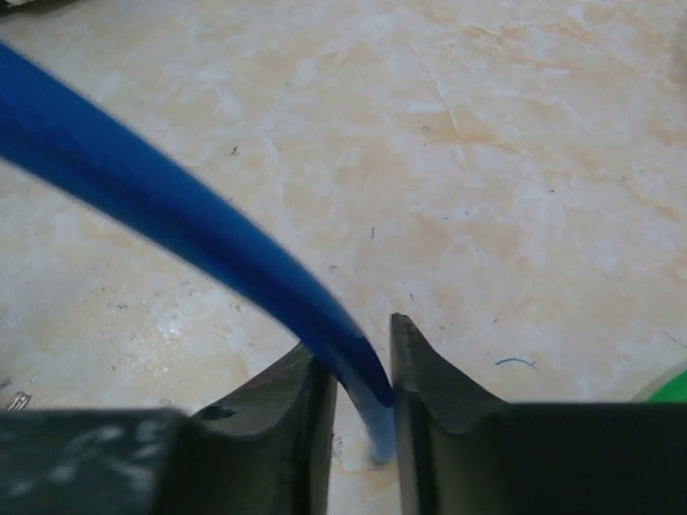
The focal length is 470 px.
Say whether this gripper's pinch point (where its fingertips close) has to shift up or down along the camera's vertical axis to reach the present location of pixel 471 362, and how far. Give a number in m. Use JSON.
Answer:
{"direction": "down", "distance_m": 0.032}

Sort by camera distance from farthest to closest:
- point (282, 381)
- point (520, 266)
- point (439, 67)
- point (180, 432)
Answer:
point (439, 67)
point (520, 266)
point (282, 381)
point (180, 432)

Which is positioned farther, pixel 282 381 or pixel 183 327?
pixel 183 327

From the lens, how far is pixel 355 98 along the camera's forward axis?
0.311 m

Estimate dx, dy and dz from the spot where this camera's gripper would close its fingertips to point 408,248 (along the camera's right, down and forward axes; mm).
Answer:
(29, -27, 113)

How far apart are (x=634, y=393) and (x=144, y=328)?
10.03 inches

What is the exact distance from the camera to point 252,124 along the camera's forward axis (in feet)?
1.009

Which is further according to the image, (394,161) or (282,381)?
(394,161)

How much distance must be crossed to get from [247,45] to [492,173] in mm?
198

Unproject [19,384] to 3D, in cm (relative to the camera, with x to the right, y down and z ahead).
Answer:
(-16.4, 6.5, 24.8)

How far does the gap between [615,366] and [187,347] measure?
0.221m

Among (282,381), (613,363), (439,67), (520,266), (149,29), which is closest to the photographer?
(282,381)

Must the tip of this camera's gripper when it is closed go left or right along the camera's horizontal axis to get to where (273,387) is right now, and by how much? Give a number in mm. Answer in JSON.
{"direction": "left", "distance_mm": 21}

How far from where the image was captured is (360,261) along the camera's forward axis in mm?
261

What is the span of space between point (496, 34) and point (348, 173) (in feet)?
0.520

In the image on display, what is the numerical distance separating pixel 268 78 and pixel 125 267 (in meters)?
0.156

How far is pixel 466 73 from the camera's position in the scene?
0.313m

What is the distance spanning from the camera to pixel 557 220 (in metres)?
0.261

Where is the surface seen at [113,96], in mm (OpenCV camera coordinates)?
(-156, -110, 328)

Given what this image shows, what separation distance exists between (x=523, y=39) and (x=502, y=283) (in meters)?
0.192

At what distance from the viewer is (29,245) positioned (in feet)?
0.927

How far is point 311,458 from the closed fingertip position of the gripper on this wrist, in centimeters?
5.7

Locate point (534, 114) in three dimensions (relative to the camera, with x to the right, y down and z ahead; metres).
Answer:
(0.125, -0.094, 0.295)

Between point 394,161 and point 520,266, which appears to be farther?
point 394,161

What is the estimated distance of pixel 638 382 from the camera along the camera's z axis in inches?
8.66

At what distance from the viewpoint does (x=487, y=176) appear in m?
0.277

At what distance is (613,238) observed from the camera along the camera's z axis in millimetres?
253
